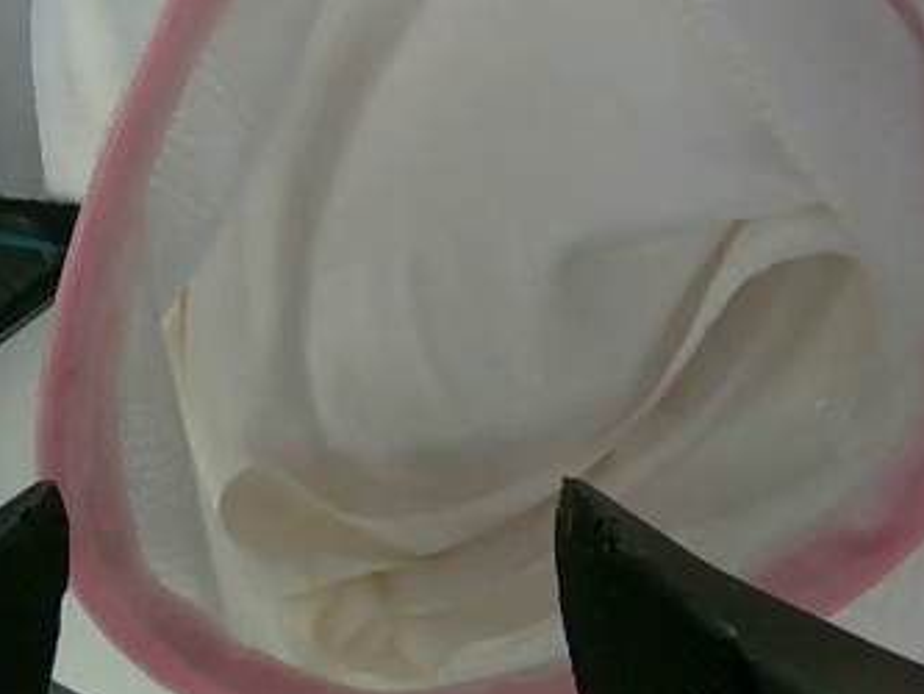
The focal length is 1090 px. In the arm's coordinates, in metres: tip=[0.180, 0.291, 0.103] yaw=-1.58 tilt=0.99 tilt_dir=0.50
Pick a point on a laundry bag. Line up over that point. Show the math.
Laundry bag: at (534, 95)
Where the gripper would land: (514, 453)
Error right in the picture ≈ 0.001 m
Error up in the picture ≈ 0.065 m
Picture right, in the arm's axes = (cos(yaw), sin(yaw)) = (cos(-1.58), sin(-1.58)) = (-0.009, -1.000)
Picture up, in the arm's axes = (-sin(yaw), cos(yaw)) = (1.000, -0.009)
Move = error right × picture right + error up × picture up = 0.001 × (-0.009, -1.000) + 0.065 × (1.000, -0.009) = (0.065, -0.002) m
New position = tip + move = (0.180, 0.291) + (0.065, -0.002) = (0.245, 0.289) m
Length of the move = √(0.065² + (-0.002)²) = 0.065 m
Lined up before moving (within 0.02 m)? 0.065 ≥ 0.02, so no
